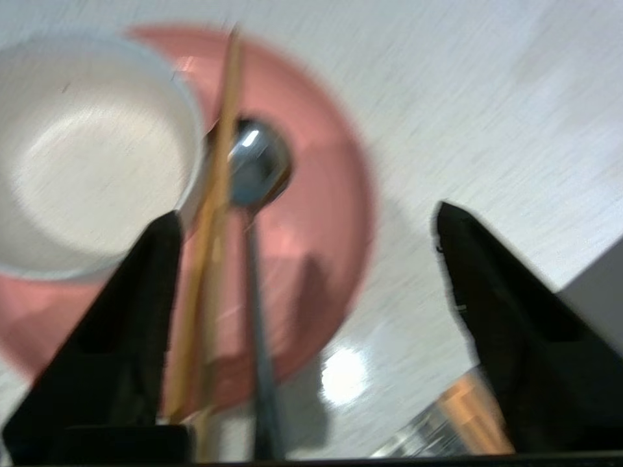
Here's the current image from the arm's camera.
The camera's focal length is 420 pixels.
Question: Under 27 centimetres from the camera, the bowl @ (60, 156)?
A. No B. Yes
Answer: B. Yes

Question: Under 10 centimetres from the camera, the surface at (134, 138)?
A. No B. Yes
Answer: A. No

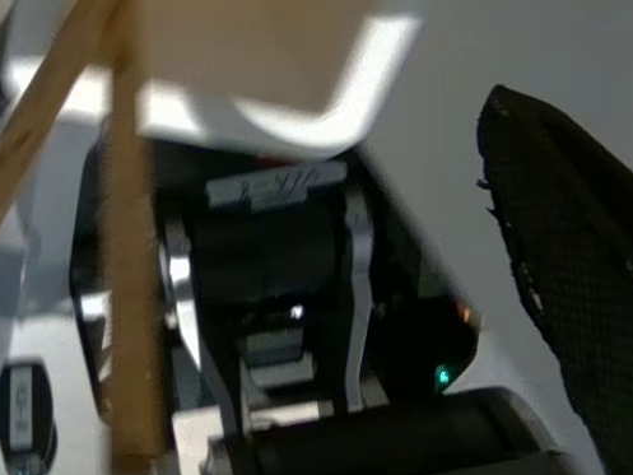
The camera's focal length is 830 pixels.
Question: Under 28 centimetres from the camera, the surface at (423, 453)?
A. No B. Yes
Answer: A. No

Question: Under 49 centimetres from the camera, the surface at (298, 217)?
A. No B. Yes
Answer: A. No

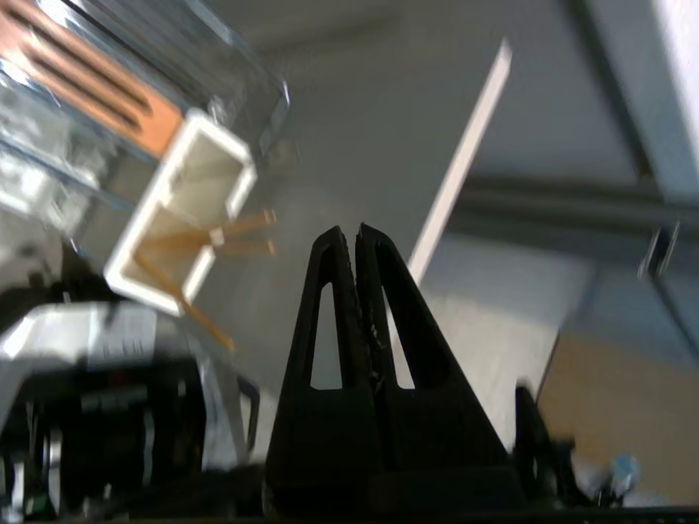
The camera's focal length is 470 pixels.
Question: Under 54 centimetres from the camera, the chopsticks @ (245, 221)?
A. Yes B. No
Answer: A. Yes

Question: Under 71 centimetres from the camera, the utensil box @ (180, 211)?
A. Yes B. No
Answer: A. Yes

